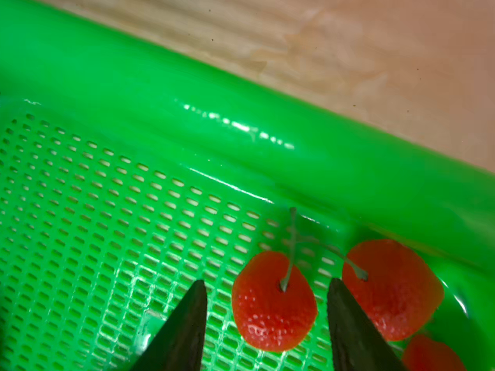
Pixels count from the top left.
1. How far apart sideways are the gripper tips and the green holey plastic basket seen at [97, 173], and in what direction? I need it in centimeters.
Close to 10.2 centimeters left.
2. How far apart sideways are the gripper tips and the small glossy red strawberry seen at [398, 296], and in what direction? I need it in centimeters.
Close to 5.7 centimeters right.
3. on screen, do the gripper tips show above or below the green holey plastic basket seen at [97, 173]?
In the frame, the gripper tips are below the green holey plastic basket seen at [97, 173].
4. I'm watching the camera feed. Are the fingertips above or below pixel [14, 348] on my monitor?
The fingertips appear above pixel [14, 348] in the image.
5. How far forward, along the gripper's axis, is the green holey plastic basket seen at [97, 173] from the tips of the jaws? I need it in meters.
0.074 meters more.
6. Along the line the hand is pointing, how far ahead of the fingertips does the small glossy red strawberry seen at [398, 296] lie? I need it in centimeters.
About 1.1 centimeters along the axis.
